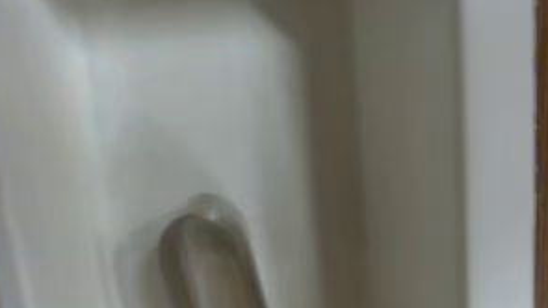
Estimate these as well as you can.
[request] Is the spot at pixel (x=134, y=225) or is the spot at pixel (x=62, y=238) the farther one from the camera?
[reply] The spot at pixel (x=134, y=225), it's more distant.
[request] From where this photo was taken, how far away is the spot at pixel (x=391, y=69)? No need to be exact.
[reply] Maybe 153 mm.
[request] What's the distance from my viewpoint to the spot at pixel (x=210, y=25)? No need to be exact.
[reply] The spot at pixel (x=210, y=25) sits about 164 mm away.
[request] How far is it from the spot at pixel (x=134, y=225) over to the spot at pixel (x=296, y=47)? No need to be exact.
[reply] approx 67 mm
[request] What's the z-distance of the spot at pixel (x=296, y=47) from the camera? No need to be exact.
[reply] Depth: 167 mm.
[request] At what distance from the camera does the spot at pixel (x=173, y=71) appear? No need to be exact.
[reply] About 164 mm from the camera.
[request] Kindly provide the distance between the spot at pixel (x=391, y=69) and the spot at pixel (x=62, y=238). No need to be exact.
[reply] Looks like 90 mm.
